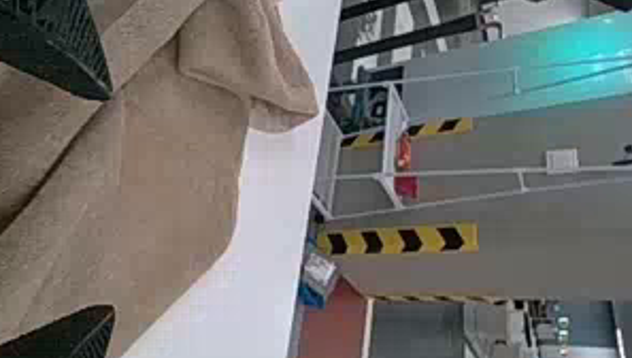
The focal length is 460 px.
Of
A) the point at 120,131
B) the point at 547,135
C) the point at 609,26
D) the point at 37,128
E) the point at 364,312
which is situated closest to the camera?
the point at 37,128

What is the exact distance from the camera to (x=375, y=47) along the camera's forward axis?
2288 mm

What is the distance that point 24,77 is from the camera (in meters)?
0.265

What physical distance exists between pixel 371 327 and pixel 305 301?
3.503ft

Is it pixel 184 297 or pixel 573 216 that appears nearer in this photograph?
pixel 184 297

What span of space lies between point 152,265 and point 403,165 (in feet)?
6.336

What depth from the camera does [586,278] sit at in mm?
2240

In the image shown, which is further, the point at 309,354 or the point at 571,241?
the point at 309,354

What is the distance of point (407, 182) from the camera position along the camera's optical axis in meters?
2.165

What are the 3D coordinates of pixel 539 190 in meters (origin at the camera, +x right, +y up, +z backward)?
(0.977, -0.054, -2.080)

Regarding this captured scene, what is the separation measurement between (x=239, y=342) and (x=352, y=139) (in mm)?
2303

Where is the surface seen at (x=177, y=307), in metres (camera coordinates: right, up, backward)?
(-0.113, -0.105, -0.366)

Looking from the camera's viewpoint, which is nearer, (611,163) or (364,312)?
(611,163)

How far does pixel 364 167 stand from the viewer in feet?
8.357

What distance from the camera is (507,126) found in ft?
7.625

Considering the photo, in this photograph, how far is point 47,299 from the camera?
26.2cm

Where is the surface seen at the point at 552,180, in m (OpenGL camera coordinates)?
(1.031, -0.007, -2.079)

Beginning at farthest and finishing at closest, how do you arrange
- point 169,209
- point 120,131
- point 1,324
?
point 169,209
point 120,131
point 1,324

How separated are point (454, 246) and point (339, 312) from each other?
84.3cm

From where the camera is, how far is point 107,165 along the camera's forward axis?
0.970 feet

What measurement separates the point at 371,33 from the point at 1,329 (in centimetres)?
371.6

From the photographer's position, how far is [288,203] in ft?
1.813

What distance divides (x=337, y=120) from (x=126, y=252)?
248.8cm
